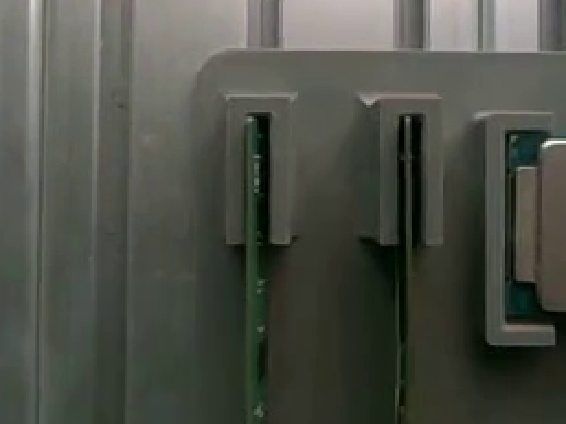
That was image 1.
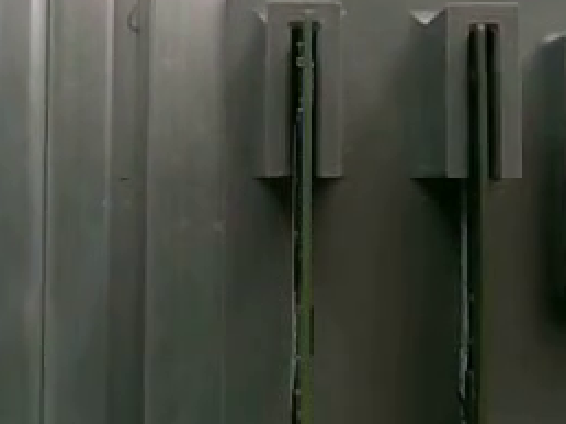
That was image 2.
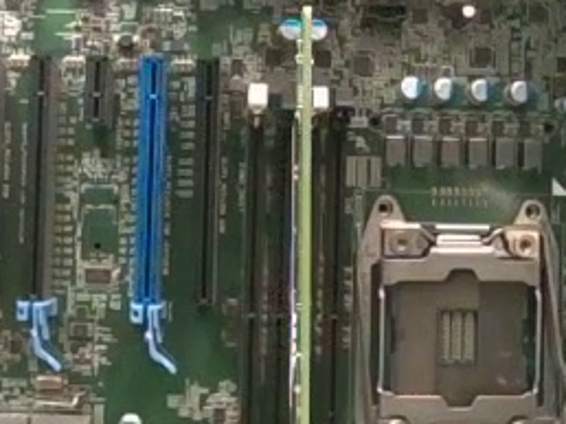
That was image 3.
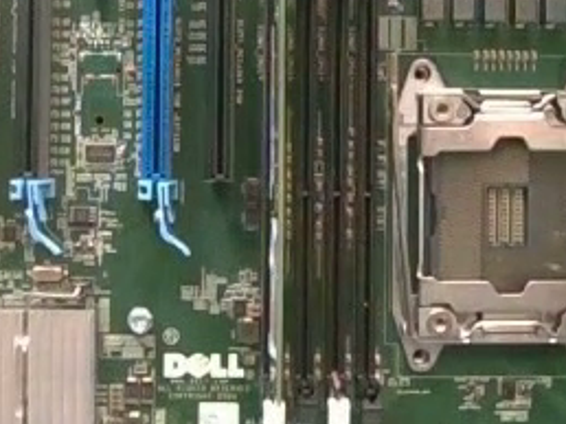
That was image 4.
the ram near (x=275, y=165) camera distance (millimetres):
288
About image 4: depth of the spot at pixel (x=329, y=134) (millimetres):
291
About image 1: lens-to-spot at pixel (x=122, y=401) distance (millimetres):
233
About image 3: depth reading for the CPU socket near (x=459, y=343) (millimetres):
328
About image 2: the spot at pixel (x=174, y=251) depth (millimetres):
200
